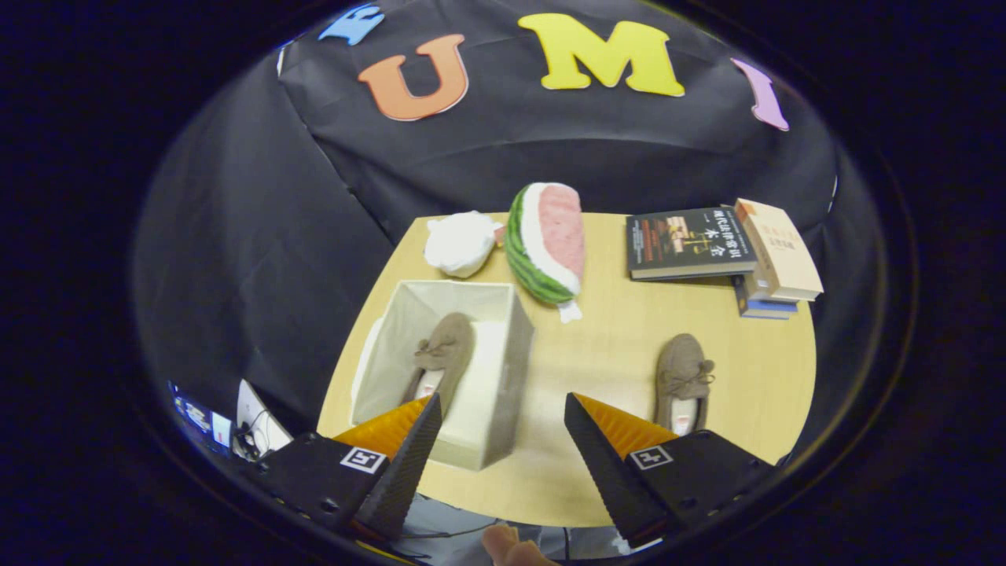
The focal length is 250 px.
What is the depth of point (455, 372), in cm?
38.8
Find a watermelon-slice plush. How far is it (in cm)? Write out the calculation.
Position in the image: (543, 238)
Edge pixels: (506, 252), (584, 252)
Size in the image = 584 - 506 = 78 px
Actual size ~ 13.5 cm
Distance from the camera = focal length * actual size / size in the image = 250 * 13.5 / 78 = 43.3 cm
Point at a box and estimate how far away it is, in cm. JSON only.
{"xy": [476, 435], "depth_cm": 34.2}
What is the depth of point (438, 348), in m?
0.381
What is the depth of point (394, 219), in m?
0.907
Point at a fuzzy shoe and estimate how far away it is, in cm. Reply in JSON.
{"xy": [682, 364], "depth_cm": 28.3}
